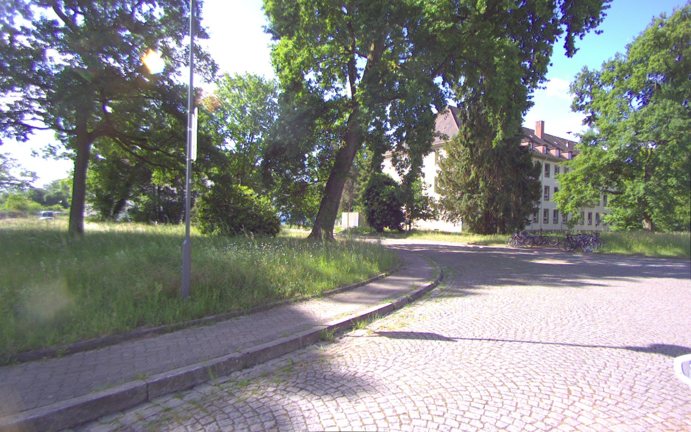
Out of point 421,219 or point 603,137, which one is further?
point 421,219

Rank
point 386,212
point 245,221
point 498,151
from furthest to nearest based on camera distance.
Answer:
point 386,212 > point 498,151 > point 245,221

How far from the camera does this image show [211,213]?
2379 cm

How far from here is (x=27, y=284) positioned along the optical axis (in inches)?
181

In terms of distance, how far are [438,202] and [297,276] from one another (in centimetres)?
3130

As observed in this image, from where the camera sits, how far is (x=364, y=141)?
14.4 m

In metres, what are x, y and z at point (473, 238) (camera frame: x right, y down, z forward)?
(10.00, 1.56, 28.25)

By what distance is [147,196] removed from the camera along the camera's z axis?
36763 mm

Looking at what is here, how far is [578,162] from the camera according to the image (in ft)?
137

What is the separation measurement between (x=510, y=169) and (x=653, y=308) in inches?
1088

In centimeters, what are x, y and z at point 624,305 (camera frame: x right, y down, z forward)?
(520, 158, 666)

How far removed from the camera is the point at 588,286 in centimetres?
892

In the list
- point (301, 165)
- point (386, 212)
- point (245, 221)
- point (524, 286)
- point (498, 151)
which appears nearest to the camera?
point (524, 286)

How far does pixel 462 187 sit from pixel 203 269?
29.2 m

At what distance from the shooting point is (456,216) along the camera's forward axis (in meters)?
39.0

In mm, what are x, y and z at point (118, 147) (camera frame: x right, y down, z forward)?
(-15423, -4626, 23804)

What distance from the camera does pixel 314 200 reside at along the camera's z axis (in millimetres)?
23359

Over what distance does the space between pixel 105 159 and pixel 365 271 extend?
4211cm

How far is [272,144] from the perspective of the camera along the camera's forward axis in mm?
16428

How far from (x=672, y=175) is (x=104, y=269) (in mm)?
50049

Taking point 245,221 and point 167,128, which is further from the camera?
point 245,221

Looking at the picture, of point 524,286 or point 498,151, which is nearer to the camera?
point 524,286

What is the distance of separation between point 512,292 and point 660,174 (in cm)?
4272
